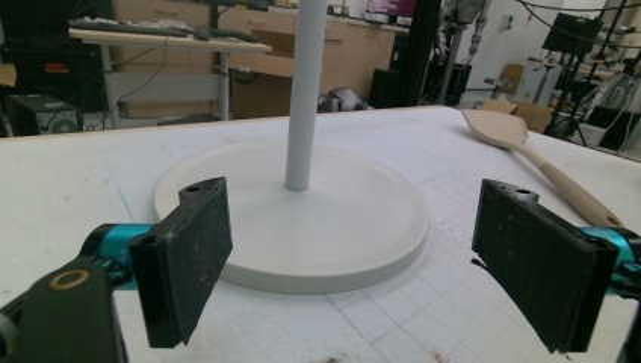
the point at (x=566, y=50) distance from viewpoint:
2.94 meters
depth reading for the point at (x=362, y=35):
3.18 meters
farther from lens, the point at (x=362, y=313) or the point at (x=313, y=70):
The point at (x=313, y=70)
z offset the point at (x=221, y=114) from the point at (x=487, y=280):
1.78 meters
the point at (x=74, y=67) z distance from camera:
2.12 meters
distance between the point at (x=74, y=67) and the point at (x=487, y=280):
2.69 meters
